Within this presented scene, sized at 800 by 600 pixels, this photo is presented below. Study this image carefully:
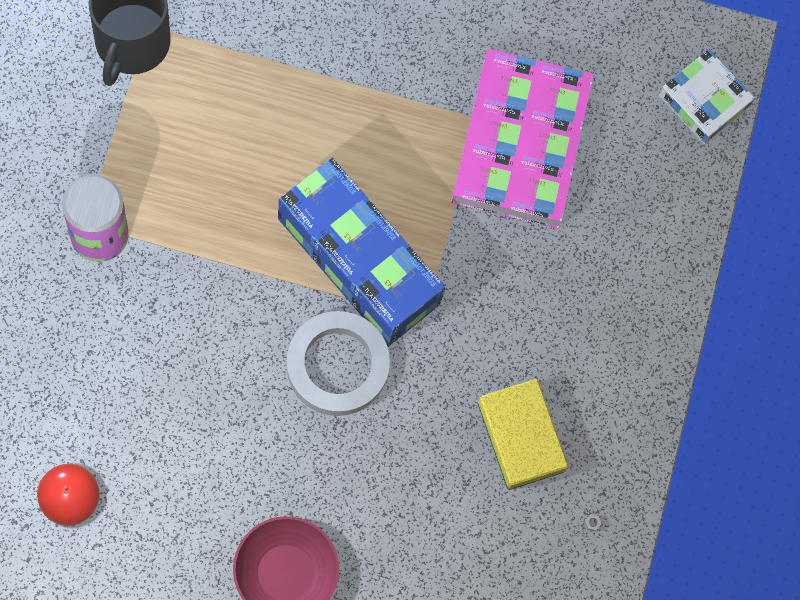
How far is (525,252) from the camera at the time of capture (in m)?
2.528

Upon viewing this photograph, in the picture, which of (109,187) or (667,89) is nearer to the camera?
(109,187)

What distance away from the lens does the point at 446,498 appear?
96.27 inches

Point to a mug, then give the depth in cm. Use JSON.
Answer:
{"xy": [130, 35], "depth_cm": 255.9}

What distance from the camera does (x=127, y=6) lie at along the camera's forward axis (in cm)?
256.9

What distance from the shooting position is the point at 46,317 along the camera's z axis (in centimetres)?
246.9

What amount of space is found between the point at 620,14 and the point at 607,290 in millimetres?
343

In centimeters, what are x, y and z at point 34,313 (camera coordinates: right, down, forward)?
(-41.1, 1.5, 246.9)

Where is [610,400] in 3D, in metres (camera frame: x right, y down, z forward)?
(0.239, 0.114, 2.488)

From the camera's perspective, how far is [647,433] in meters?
2.481

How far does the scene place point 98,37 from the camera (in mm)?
2486

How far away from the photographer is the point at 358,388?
8.028 feet

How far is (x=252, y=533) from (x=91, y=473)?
0.614 feet

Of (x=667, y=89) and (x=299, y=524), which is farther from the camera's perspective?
(x=667, y=89)

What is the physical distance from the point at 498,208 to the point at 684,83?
0.268m

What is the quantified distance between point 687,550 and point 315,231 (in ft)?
3.319

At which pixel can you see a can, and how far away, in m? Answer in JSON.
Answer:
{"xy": [95, 217], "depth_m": 2.375}

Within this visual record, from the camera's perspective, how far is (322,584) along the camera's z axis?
7.865 ft
